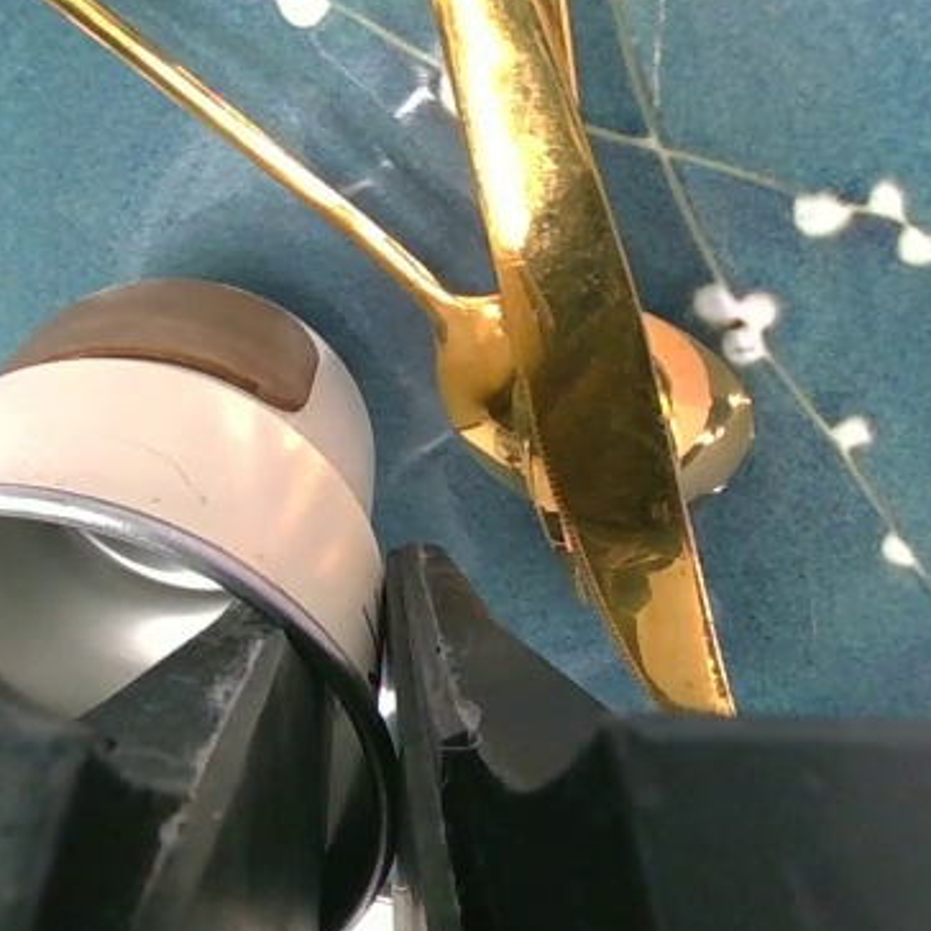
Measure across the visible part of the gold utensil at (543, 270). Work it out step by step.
True size ~ 1.6 cm
Endpoints: (499, 280), (621, 255)
Size in the image = sqrt((621 - 499)**2 + (280 - 255)**2) = 125 px
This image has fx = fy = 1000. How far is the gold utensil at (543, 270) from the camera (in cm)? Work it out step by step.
Depth = focal length * true size / size in the image = 1000 * 1.6 / 125 = 12.8 cm
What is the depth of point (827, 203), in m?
0.140
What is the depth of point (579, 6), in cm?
13.9
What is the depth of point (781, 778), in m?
0.031
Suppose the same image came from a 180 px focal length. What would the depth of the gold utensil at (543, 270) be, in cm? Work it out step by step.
Depth = focal length * true size / size in the image = 180 * 1.6 / 125 = 2.3 cm
